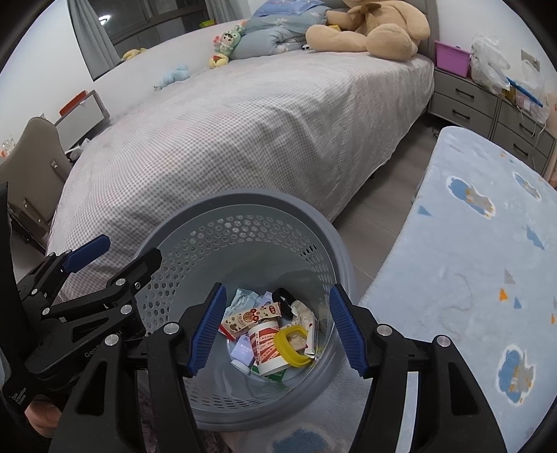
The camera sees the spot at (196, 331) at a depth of 7.5 centimeters.
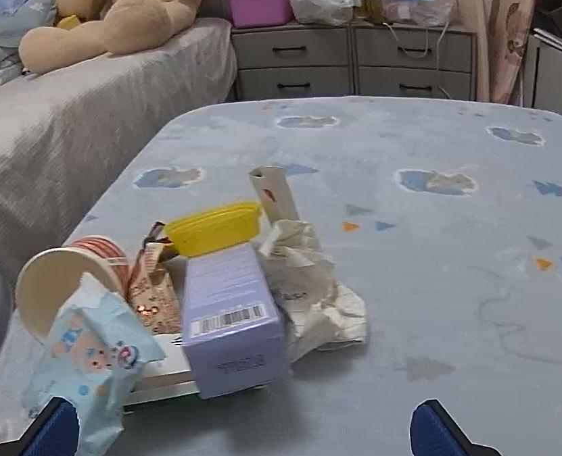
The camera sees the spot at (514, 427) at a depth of 18.6 centimeters.
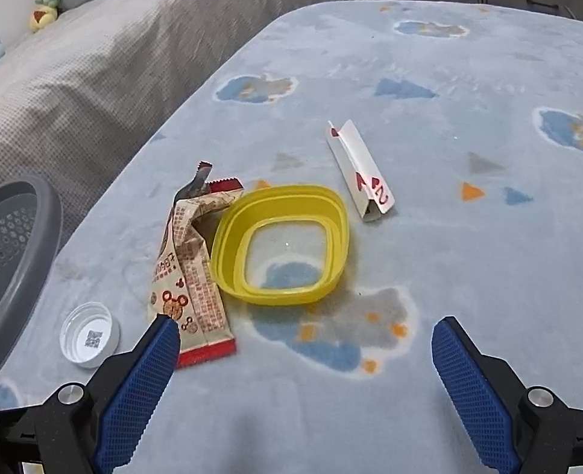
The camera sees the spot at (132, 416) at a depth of 8.1 centimeters.
